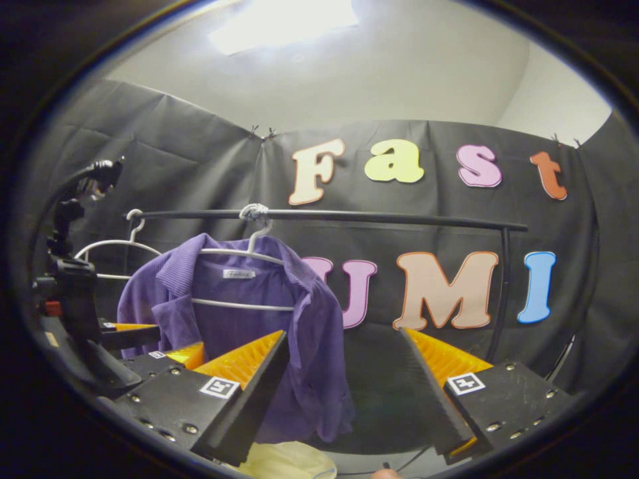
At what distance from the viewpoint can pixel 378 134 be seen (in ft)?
2.978

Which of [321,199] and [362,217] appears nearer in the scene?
[362,217]

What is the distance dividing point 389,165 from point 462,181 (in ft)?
1.046

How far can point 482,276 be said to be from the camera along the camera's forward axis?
515mm

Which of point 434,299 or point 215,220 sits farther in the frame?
point 215,220

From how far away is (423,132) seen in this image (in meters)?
0.811

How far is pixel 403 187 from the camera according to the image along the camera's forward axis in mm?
751

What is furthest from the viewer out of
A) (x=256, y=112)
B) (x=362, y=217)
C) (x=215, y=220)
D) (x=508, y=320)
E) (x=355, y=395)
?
(x=256, y=112)

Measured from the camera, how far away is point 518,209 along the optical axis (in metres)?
0.528

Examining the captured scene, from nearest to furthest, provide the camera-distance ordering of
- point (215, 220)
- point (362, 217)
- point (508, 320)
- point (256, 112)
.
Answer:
point (362, 217)
point (508, 320)
point (215, 220)
point (256, 112)

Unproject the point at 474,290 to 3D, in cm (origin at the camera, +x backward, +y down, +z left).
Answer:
(-51.9, 18.1, -48.1)

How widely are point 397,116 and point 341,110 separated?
1.131 feet

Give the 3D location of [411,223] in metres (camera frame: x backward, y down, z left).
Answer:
(-0.326, -0.031, -0.151)

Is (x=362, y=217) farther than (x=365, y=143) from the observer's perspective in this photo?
No

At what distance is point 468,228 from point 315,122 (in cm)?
115.9

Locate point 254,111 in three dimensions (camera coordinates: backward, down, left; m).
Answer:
(-1.176, -1.001, 0.477)

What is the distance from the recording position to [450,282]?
1.834 feet

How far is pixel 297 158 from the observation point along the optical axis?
1.037 meters

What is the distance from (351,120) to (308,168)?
1.680ft

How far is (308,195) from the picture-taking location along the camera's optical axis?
36.01 inches

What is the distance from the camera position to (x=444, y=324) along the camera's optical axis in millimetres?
541

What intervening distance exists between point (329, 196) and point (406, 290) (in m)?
0.522

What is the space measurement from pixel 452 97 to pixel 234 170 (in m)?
1.322
